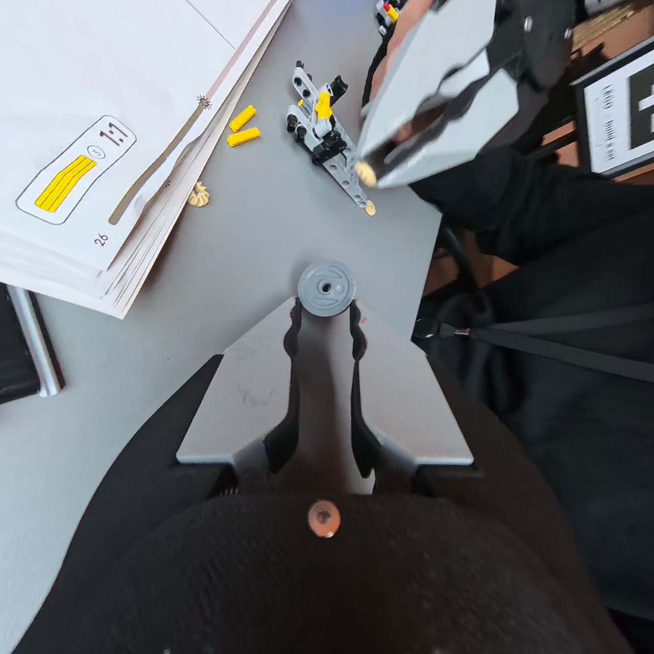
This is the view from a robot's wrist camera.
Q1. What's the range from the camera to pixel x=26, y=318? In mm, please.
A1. About 77 mm.

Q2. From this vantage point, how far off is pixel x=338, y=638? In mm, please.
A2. Close to 38 mm.

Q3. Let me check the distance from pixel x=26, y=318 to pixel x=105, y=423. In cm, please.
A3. Around 3.8 cm, point to point.

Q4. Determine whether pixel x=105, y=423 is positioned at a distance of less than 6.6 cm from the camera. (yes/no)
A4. no

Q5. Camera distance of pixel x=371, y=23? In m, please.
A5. It's roughly 0.300 m from the lens.

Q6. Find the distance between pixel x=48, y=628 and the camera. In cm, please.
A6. The depth is 4.1 cm.

